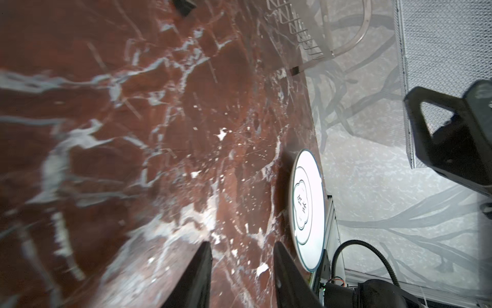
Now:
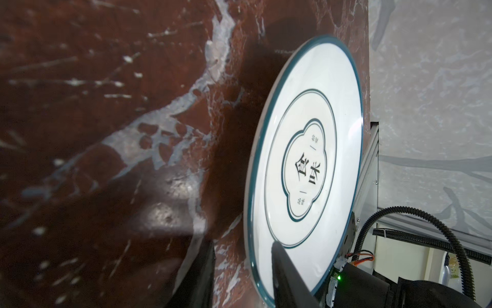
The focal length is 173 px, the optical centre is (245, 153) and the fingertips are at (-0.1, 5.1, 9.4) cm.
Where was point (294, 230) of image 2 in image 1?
[300, 234]
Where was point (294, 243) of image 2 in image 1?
[301, 242]
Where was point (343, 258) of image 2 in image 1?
[326, 280]
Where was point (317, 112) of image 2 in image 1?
[302, 177]
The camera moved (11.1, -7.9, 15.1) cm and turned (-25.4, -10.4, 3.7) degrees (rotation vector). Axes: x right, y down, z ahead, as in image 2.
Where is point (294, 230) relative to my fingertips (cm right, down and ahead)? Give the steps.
In image 1: (300, 234)
Lens distortion: small
Without the rotation = (300, 234) rotated by (25.4, 10.4, -3.7) degrees = (333, 150)
Disparity in y = 150 − 230 = -80 px
Pixels from centre = 150 − 153 = -3 px
Depth = (focal length × move down − pixels from centre × move ahead) ÷ disparity = (173 × (-7.9) − (-3) × 15.1) ÷ (-80) = (-1366.7 − (-45.3)) ÷ (-80) = -1321.4 ÷ (-80) = 16.5 cm
Right of the camera ≈ 4.7 cm
Down from the camera ≈ 6.9 cm
Offset = (right, down, depth) − fingertips = (4.7, 6.9, 16.5) − (-0.1, 5.1, 9.4) = (4.8, 1.8, 7.1) cm
Is that point where the fingertips would close? no
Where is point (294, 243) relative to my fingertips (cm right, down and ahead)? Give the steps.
In image 1: (301, 242)
Lens distortion: small
Without the rotation = (301, 242) rotated by (25.4, 10.4, -3.7) degrees = (333, 157)
Disparity in y = 157 − 243 = -86 px
Pixels from centre = 157 − 153 = 4 px
Depth = (focal length × move down − pixels from centre × move ahead) ÷ disparity = (173 × (-7.9) − 4 × 15.1) ÷ (-86) = (-1366.7 − 60.4) ÷ (-86) = -1427.1 ÷ (-86) = 16.6 cm
Right of the camera ≈ 4.8 cm
Down from the camera ≈ 8.1 cm
Offset = (right, down, depth) − fingertips = (4.8, 8.1, 16.6) − (-0.1, 5.1, 9.4) = (4.9, 3.0, 7.2) cm
Is that point where the fingertips would close? no
